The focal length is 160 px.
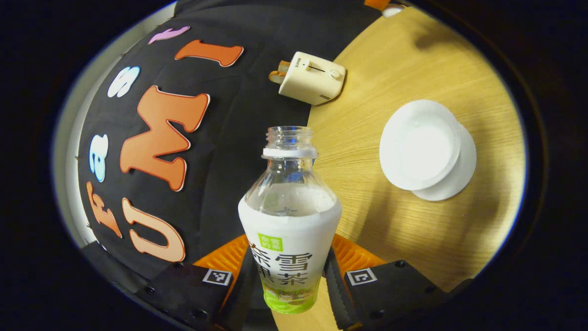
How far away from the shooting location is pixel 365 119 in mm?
235

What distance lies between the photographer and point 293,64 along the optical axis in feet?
1.042

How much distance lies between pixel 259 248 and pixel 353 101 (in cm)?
31.5

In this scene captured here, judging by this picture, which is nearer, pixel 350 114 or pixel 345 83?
pixel 350 114

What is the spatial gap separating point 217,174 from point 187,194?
0.136 m

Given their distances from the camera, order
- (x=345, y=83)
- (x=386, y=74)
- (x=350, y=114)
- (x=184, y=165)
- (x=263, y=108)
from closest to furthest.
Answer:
(x=386, y=74), (x=350, y=114), (x=345, y=83), (x=184, y=165), (x=263, y=108)

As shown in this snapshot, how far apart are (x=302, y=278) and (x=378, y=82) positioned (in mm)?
300

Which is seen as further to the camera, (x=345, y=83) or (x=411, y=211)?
(x=345, y=83)

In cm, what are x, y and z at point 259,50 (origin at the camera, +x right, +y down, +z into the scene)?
(-13.1, -52.8, 46.2)

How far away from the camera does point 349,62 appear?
30.2 centimetres

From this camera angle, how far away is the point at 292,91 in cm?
42.5

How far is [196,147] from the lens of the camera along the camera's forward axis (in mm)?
444

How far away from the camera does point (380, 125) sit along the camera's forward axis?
19.6cm

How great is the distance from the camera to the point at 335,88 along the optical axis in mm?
348

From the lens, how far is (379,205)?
0.552 ft

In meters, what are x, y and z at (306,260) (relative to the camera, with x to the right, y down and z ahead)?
(0.008, 0.062, 0.076)

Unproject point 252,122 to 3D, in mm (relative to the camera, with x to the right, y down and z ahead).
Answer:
(-142, -168, 509)

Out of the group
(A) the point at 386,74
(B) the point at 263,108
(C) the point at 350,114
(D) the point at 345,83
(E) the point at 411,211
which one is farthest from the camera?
(B) the point at 263,108

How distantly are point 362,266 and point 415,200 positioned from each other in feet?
0.308

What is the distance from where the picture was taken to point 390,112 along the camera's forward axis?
0.575ft

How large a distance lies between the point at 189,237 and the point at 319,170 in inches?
20.96

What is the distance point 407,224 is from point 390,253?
0.134 feet

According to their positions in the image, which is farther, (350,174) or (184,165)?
(184,165)
